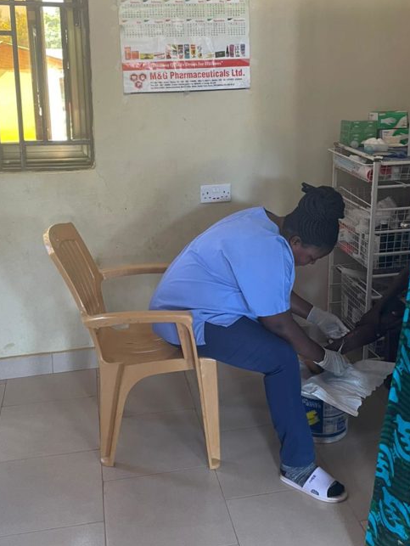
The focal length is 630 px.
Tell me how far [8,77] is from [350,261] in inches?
61.8

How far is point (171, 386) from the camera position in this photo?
2640mm

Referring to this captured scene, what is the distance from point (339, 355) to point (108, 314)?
0.76m

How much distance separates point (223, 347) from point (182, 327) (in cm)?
15

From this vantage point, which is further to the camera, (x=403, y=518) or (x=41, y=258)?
(x=41, y=258)

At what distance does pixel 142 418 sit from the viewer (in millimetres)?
2410

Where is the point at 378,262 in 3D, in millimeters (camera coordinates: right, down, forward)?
(638, -38, 2312)

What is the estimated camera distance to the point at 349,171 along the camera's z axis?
239 cm

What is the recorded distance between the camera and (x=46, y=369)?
8.98 ft

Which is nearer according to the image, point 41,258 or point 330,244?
point 330,244

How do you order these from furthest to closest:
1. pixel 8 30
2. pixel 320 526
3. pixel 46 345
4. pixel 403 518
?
pixel 46 345, pixel 8 30, pixel 320 526, pixel 403 518

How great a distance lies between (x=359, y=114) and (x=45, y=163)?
1310 millimetres

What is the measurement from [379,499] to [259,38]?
5.63 feet

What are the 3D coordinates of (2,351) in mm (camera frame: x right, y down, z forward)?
(-838, 318, 2682)

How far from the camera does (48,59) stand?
236cm

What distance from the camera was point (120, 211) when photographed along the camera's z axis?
8.46 feet

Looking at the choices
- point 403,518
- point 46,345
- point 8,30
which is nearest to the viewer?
point 403,518

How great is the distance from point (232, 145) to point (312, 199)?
733 mm

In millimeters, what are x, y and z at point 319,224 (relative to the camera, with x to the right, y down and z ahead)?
(348, -147, 1901)

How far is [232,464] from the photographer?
2136 millimetres

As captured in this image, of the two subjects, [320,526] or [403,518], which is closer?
[403,518]

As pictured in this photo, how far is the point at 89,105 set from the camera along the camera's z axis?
242 centimetres

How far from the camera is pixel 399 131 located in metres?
2.35
